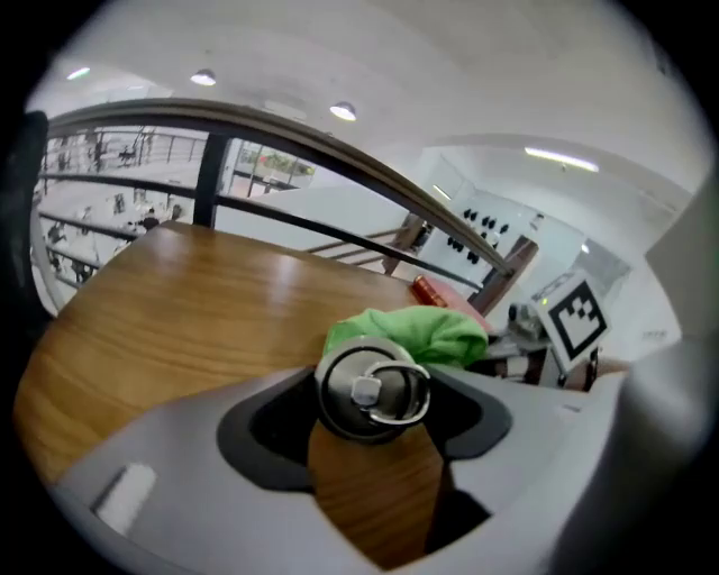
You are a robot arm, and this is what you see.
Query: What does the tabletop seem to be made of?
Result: Wood, or something wood-like.
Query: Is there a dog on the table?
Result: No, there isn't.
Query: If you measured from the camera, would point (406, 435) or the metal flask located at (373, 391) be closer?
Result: The metal flask located at (373, 391).
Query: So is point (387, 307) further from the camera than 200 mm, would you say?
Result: Yes.
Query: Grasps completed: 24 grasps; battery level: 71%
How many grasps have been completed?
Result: 24 grasps have been completed.
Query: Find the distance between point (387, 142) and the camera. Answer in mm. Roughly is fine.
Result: 3073 mm.
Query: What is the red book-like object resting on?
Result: It is resting on the wooden table.
